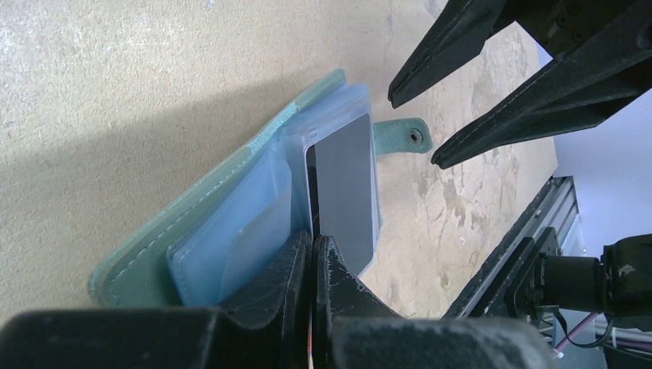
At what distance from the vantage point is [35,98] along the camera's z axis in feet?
0.378

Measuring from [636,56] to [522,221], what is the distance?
0.378 meters

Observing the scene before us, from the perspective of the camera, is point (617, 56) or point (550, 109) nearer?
point (617, 56)

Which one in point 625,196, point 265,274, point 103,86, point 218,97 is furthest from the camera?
point 625,196

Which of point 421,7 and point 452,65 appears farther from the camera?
point 421,7

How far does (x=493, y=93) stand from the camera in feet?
1.340

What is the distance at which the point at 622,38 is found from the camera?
0.109m

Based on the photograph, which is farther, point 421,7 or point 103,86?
point 421,7

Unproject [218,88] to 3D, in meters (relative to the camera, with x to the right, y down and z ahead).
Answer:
(-0.049, -0.044, 0.162)

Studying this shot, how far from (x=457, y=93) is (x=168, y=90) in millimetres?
279

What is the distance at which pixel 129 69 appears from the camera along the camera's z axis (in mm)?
136

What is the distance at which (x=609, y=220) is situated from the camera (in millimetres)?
617

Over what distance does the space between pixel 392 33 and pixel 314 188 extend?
17.9 centimetres

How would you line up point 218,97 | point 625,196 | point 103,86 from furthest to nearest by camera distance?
point 625,196
point 218,97
point 103,86

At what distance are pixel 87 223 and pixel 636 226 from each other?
0.779m

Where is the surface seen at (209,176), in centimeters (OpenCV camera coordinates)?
(-4.8, -0.3, 14.6)

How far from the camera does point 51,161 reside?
11.7 cm

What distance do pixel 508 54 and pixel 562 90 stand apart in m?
0.403

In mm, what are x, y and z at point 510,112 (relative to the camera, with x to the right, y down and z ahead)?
(70, -27, 132)

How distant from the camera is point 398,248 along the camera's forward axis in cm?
24.9

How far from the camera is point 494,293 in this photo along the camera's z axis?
353 millimetres

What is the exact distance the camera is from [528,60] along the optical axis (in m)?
0.529

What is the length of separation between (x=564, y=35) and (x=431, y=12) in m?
0.183
